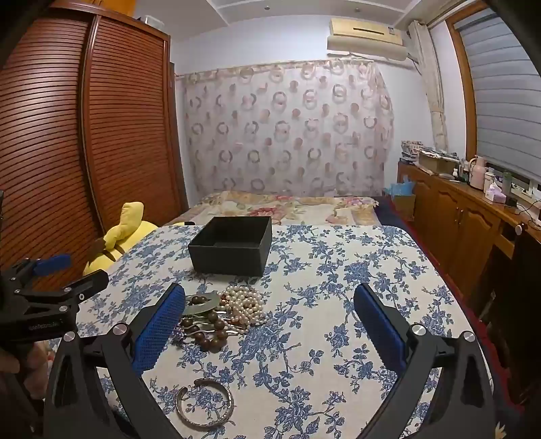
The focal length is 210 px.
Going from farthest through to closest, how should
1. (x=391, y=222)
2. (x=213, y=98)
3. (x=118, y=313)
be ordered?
(x=213, y=98) → (x=391, y=222) → (x=118, y=313)

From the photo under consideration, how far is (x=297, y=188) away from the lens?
224.9 centimetres

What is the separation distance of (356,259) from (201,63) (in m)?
2.604

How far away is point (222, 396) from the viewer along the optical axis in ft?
0.516

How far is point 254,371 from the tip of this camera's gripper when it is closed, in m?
0.134

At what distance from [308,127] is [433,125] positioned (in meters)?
1.363

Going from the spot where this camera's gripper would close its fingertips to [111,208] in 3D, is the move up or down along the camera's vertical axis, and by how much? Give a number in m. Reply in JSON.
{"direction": "up", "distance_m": 0.132}

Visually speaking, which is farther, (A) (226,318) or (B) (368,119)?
(B) (368,119)

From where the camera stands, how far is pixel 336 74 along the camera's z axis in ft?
5.386

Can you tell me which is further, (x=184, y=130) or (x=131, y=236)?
(x=184, y=130)

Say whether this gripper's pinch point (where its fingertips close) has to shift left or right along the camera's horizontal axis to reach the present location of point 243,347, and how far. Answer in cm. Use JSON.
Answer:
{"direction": "left", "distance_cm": 3.2}

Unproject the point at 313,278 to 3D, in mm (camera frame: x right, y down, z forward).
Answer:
(72, 82, 325)

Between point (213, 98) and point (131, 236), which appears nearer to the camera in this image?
point (131, 236)

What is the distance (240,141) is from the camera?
211.3 centimetres

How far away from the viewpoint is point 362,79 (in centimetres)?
159.7

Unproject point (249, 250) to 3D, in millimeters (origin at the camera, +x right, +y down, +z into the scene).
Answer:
(-30, 35, 319)

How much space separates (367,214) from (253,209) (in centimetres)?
76.5

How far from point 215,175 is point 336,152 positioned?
136.8 centimetres

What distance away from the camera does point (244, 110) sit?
1.961 metres

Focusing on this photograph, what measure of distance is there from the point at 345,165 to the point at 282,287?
2.048 metres

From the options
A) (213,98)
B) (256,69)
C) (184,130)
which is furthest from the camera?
(184,130)

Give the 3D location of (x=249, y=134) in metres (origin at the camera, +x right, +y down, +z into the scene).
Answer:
(-0.219, -0.998, 2.071)

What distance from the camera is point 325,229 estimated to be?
474 millimetres

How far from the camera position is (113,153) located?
78.5cm

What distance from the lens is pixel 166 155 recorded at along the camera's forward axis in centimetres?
126.3

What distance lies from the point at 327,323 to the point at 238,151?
7.177 feet

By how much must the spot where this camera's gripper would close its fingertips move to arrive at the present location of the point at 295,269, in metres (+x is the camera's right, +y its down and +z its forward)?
(0.044, 0.035, 0.223)
